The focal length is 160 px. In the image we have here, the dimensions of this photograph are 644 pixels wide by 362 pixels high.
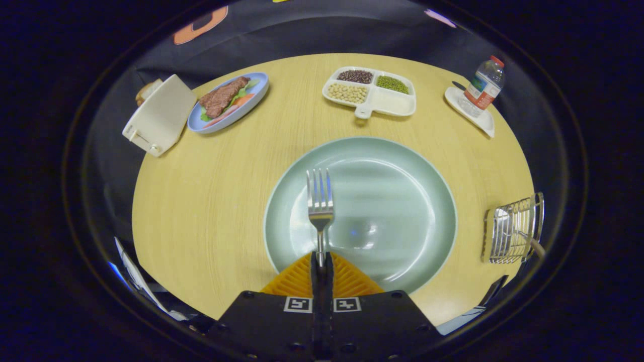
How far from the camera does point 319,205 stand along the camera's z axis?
6.49 inches

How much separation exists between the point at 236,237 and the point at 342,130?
22.8 centimetres

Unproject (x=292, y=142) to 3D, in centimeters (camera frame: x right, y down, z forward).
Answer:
(-5.0, -7.1, 22.5)

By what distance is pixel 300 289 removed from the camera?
0.079 meters

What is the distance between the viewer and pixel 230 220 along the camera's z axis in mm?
189

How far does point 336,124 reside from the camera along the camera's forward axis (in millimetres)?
230

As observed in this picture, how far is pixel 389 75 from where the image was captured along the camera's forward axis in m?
0.259

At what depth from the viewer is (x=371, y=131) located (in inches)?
8.73

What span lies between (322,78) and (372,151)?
0.254 m

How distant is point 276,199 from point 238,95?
0.288 meters

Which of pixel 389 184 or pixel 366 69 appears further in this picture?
pixel 366 69

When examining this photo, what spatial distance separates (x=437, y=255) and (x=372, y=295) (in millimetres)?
124

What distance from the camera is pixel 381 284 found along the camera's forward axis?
136 millimetres

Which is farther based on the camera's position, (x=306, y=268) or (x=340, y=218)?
(x=340, y=218)

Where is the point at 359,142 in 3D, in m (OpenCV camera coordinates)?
(0.039, -0.058, 0.183)

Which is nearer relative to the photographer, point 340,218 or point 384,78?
point 340,218

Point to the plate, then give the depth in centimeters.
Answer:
[402,166], 18.1 centimeters

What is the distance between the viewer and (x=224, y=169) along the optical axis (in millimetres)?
221
